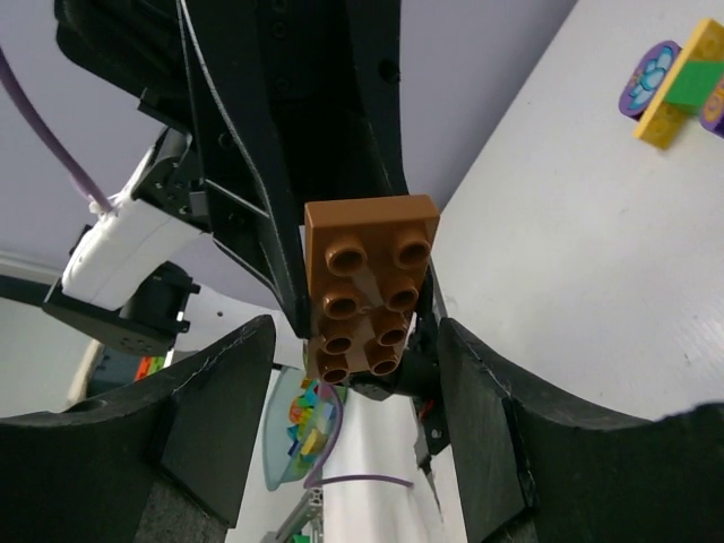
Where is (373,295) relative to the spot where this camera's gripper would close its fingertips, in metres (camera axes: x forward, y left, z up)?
(-0.031, -0.006, 0.011)

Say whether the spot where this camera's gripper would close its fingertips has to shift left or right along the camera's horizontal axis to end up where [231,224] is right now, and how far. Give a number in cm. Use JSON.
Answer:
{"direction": "left", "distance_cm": 4.7}

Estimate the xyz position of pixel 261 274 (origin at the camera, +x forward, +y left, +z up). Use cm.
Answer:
(15.4, 3.8, -0.2)

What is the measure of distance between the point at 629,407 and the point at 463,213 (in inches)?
15.24

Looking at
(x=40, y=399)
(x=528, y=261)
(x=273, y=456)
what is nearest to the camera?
(x=528, y=261)

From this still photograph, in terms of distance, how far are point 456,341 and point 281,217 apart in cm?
6.1

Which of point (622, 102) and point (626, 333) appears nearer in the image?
point (626, 333)

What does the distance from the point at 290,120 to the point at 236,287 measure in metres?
0.755

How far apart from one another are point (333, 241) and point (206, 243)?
73.1 centimetres

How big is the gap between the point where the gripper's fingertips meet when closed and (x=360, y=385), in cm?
41.6

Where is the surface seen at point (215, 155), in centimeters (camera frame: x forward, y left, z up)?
(15.7, 5.5, 4.0)

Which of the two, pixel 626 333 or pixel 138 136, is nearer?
pixel 626 333

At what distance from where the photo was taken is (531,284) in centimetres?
48.6

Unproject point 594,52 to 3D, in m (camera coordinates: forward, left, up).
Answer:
(0.484, -0.247, 0.239)

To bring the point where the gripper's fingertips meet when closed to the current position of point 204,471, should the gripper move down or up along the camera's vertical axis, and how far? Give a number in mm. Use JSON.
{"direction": "down", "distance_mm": 21}

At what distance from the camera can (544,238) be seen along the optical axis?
0.485 m

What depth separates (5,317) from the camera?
2354mm

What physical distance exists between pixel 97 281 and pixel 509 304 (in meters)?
0.421

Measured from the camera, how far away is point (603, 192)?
422 mm

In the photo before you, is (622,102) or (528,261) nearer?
(622,102)

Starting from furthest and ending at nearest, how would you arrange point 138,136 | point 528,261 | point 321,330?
point 138,136, point 528,261, point 321,330

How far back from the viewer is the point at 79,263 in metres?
0.374

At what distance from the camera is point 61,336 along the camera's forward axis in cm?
238.5

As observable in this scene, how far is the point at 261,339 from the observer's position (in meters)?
0.128

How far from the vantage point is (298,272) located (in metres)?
0.127

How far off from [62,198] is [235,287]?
12.36 inches

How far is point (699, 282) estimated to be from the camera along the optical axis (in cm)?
31.5
